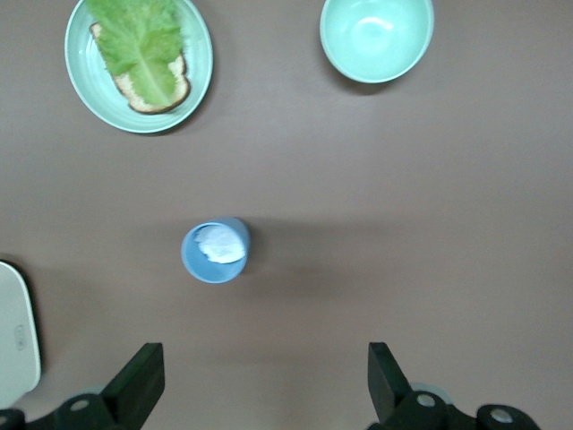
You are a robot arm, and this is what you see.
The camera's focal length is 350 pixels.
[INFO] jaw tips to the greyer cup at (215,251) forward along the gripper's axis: 32.4 centimetres
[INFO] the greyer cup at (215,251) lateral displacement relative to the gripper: left 9.4 centimetres
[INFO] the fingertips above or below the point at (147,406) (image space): above
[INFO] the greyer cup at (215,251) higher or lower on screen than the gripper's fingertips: higher
